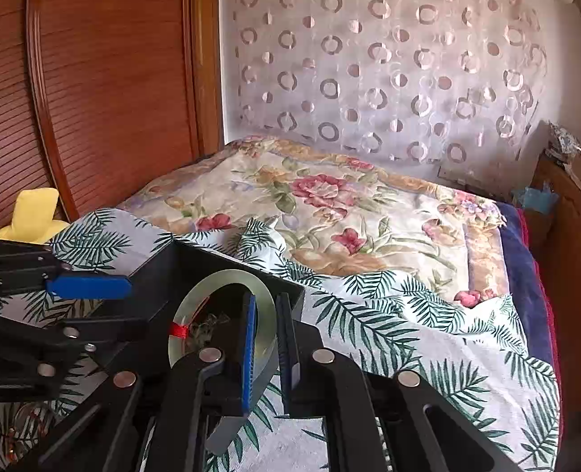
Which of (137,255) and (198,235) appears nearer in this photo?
(137,255)

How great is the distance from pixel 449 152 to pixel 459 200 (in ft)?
2.608

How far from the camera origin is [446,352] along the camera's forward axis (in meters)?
0.205

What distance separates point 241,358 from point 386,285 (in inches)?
22.85

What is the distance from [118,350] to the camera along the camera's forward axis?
7.28 inches

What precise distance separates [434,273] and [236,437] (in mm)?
691

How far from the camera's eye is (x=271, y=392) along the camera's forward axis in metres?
0.182

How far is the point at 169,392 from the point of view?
0.190ft

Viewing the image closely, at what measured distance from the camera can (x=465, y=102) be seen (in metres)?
1.367

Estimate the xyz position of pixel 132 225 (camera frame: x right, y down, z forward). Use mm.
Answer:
(-221, -15, 343)

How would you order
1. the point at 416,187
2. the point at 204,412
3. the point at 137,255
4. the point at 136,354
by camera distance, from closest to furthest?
the point at 204,412 < the point at 136,354 < the point at 137,255 < the point at 416,187

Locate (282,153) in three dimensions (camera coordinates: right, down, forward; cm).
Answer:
(-3.5, -38.5, 125.6)

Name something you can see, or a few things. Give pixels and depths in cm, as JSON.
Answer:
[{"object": "wooden wardrobe", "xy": [102, 66], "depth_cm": 63.7}]

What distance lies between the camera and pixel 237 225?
0.813 m

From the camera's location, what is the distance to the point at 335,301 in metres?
0.254

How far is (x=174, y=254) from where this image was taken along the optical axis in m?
0.229

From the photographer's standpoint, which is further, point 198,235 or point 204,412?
point 198,235

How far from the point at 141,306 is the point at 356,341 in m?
0.186
